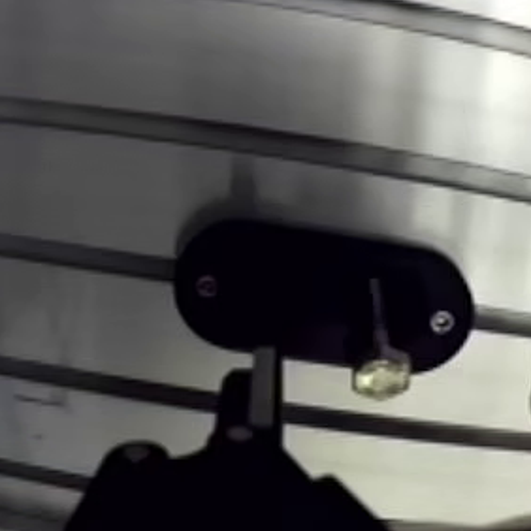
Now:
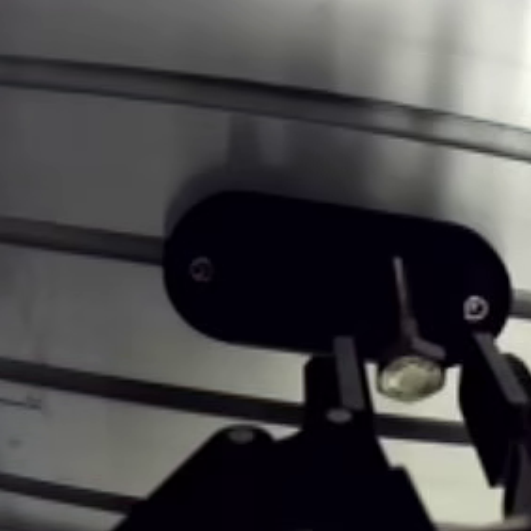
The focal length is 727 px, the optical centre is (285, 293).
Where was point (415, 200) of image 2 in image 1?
[389, 228]
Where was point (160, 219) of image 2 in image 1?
[172, 243]
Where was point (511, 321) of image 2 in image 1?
[473, 332]
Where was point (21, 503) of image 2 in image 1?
[42, 492]
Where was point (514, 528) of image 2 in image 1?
on the gripper
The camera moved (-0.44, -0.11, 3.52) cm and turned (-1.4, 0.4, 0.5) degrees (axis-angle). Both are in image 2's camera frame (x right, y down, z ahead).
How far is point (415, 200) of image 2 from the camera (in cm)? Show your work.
Match in image 1: (389, 228)
Lens distortion: small
Without the rotation = (389, 228) rotated by (1.4, -0.4, -0.5) degrees = (383, 209)
Shift in x = 383 - 415 = -32 px
Pixels from centre = 383 - 285 = 98 px
Depth = (focal length * move right - pixels from centre * move ahead) / shift = (727 * (-0.44) - 98 * 3.52) / (-32) = (-319.88 - 344.96) / (-32) = -664.84 / (-32) = 20.8 cm
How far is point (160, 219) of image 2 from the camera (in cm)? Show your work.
Match in image 1: (172, 243)
Lens distortion: small
Without the rotation = (172, 243) rotated by (1.4, -0.4, -0.5) degrees = (166, 226)
Shift in y = 226 - 219 = 7 px, too small to triangulate
Depth by eye ~ 21.1 cm
